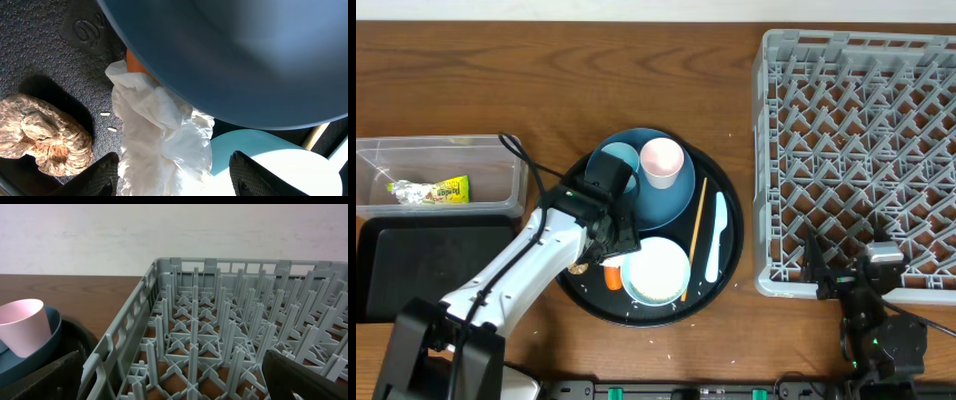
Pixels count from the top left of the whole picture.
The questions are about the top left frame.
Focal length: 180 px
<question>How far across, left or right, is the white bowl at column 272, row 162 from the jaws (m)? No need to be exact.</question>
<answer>The sideways correction needed to align the end effector with the white bowl at column 272, row 162 is 0.06 m to the right.</answer>
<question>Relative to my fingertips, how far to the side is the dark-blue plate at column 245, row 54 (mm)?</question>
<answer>The lateral offset of the dark-blue plate at column 245, row 54 from the gripper fingertips is 50 mm to the right.</answer>
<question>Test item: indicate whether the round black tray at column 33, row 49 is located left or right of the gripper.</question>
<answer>From the hand's current position, the round black tray at column 33, row 49 is to the left.</answer>
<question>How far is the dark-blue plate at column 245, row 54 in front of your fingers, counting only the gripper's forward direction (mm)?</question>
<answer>The gripper's remaining advance to be level with the dark-blue plate at column 245, row 54 is 53 mm.</answer>
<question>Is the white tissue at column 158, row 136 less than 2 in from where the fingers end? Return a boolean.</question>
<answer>true</answer>
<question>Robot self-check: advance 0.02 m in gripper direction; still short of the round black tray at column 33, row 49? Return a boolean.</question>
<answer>true</answer>
